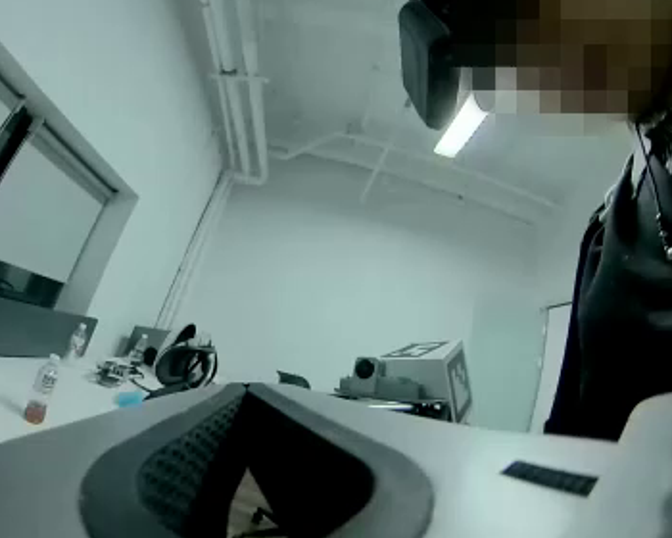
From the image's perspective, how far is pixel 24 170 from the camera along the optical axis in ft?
2.35

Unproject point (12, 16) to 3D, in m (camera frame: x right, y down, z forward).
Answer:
(-0.912, -0.794, 0.325)

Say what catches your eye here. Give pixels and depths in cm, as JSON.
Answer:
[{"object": "small bottle", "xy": [41, 389], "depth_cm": 50.8}]

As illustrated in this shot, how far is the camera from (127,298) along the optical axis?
158.5 cm

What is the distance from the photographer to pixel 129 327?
5.593 ft

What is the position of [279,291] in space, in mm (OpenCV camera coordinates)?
(-536, 219, 2789)

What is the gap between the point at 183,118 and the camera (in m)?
1.65

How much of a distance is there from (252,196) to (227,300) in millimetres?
1150

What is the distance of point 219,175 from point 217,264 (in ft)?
3.03

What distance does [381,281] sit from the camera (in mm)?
3081

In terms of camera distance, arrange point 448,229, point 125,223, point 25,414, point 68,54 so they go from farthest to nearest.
point 448,229 → point 125,223 → point 68,54 → point 25,414

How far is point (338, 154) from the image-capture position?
10.460 feet

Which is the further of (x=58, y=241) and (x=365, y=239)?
(x=365, y=239)

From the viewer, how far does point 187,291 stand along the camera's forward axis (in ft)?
8.11

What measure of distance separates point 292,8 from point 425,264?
8.908 feet

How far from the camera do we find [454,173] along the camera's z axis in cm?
353.3

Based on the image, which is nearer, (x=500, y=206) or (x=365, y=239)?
(x=365, y=239)

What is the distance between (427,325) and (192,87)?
302.7 cm
